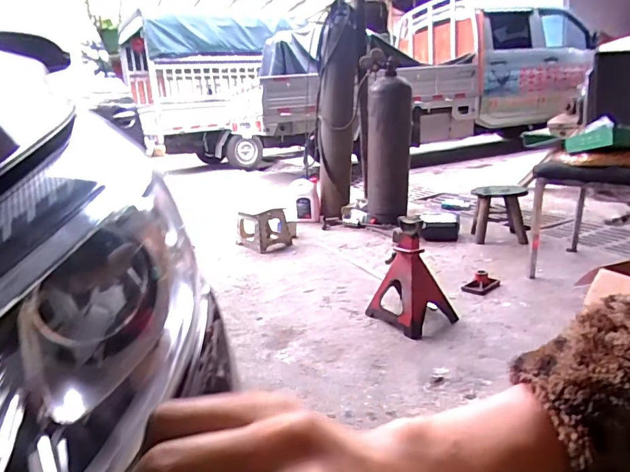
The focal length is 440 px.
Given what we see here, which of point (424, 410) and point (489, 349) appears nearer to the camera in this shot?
point (424, 410)

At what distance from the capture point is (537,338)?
58.29 inches

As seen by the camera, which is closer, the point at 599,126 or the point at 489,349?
the point at 489,349

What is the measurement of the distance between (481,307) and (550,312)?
9.08 inches

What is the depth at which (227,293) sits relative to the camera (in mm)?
2034

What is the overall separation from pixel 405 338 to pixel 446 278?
1.905 ft

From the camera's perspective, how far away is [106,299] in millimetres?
419

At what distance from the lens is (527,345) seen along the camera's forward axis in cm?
146.0

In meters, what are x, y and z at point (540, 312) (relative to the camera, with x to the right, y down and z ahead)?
(0.816, 0.280, 1.664)

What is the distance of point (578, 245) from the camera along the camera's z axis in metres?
2.278

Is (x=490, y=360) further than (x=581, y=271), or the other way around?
(x=581, y=271)

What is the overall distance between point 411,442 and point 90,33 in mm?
2456

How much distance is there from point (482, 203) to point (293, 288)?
1066 millimetres

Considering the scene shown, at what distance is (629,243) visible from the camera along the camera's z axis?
2284 millimetres

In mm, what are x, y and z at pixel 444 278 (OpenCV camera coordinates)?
(581, 190, 2034)

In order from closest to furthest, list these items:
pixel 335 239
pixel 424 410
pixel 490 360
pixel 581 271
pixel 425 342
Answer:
1. pixel 424 410
2. pixel 490 360
3. pixel 425 342
4. pixel 581 271
5. pixel 335 239

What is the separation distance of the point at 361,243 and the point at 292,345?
115.7cm

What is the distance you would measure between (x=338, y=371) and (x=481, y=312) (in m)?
0.626

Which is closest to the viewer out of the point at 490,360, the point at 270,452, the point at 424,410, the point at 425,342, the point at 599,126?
the point at 270,452

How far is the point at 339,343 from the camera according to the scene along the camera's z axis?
60.87 inches

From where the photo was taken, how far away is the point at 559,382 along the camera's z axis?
249 millimetres

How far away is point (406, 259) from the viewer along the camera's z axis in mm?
1558

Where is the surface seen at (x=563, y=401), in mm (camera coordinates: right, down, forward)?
(129, 86, 239)
